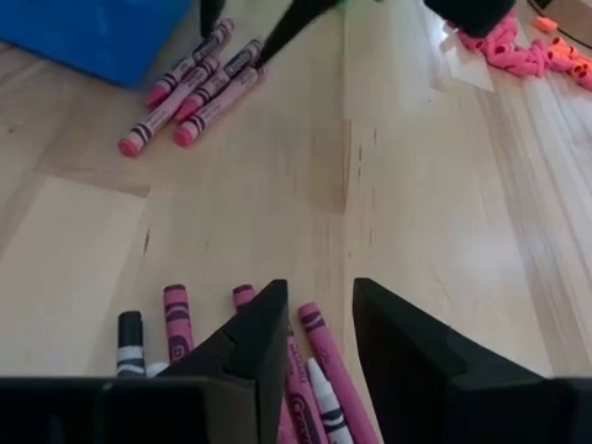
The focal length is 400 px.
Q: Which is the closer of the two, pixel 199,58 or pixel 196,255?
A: pixel 196,255
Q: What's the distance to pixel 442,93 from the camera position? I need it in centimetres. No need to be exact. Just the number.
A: 30
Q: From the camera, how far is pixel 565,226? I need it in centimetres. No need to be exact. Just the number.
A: 26
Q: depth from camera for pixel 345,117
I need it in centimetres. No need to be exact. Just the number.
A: 24
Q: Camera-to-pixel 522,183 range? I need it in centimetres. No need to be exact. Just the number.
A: 27
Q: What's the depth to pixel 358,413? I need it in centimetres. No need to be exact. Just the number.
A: 15
